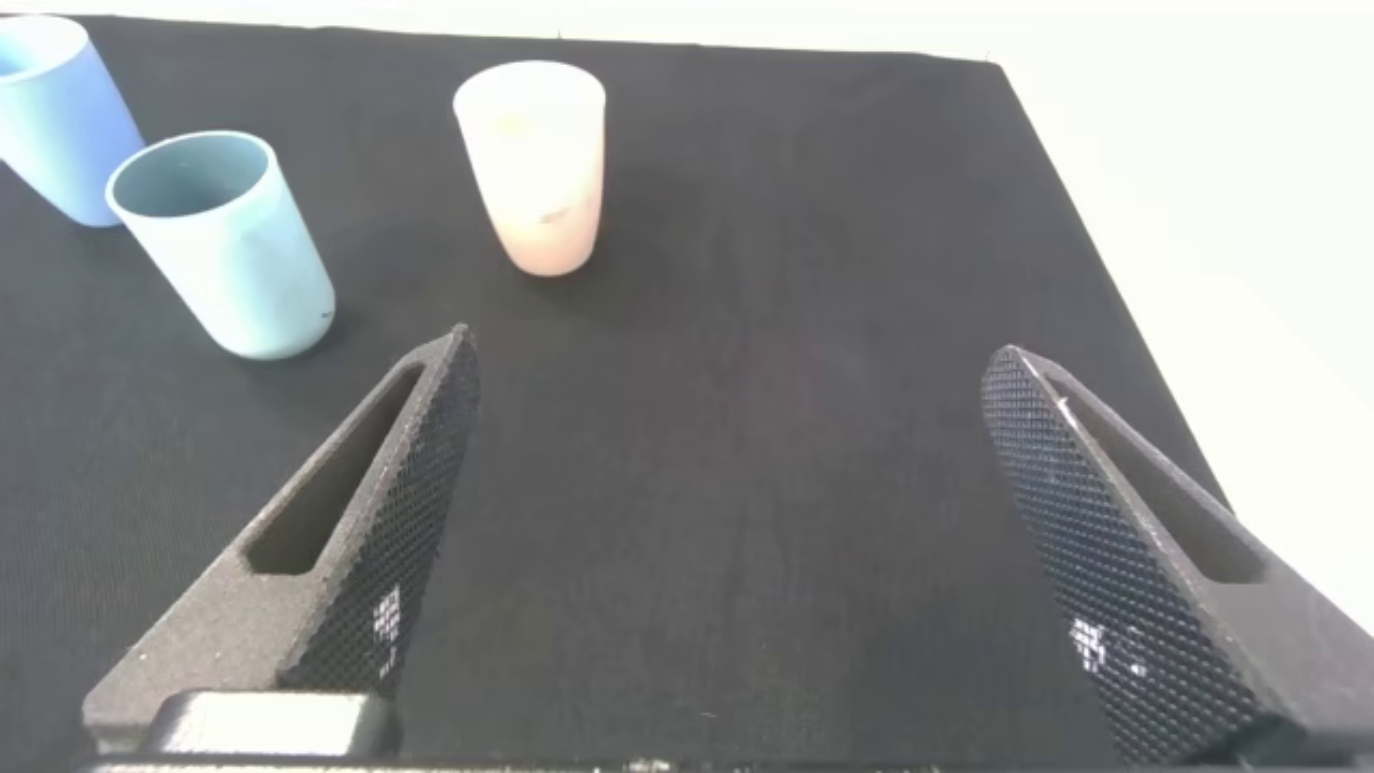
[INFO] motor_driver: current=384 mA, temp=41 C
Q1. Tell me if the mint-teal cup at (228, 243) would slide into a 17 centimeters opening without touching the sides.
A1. yes

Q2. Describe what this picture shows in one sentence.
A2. Two textured gripper fingers reach out over a dark surface where a blue cup, a pale teal cup and a whitish-pink cup are standing.

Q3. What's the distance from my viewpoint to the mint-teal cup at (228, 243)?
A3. Maybe 31.9 centimeters.

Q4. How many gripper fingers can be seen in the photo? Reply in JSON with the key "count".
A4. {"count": 2}

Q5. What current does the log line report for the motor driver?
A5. The log line reports a current of 384 mA.

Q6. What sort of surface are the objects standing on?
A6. They are standing on a flat, dark grey or black surface with bright white areas beyond its edges.

